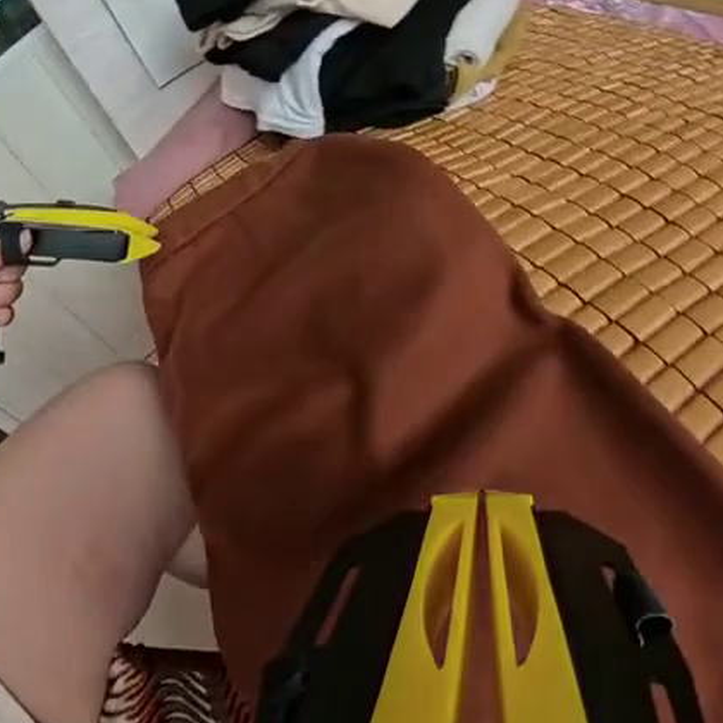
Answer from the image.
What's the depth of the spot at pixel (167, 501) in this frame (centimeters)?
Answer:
40.7 centimeters
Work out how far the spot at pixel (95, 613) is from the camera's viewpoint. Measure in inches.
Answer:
12.1 inches
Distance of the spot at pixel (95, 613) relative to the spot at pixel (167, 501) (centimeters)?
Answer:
11.8 centimeters
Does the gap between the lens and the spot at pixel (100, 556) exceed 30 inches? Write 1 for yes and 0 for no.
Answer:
0
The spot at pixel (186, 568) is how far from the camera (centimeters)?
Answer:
45.1 centimeters
